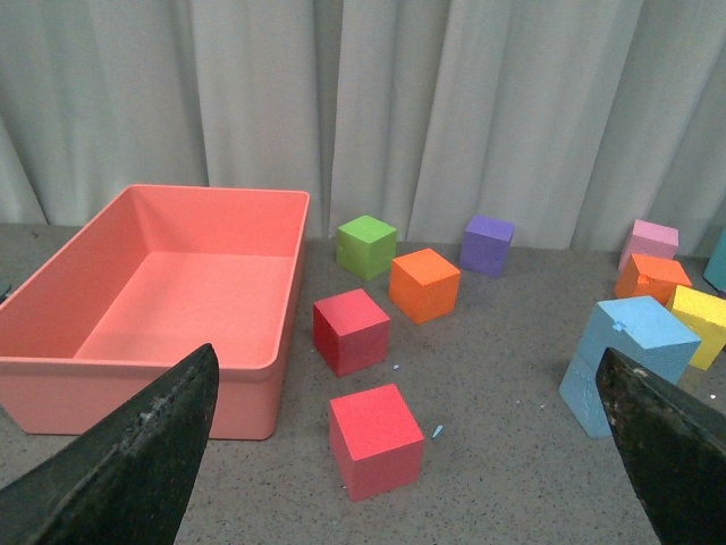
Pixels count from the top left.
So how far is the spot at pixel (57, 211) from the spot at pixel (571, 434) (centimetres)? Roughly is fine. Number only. 80
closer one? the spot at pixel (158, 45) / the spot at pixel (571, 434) spot at pixel (571, 434)
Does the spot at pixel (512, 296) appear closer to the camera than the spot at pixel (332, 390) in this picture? no
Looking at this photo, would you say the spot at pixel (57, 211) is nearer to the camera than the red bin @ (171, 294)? no
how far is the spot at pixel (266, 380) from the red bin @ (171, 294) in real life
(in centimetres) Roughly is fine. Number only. 29
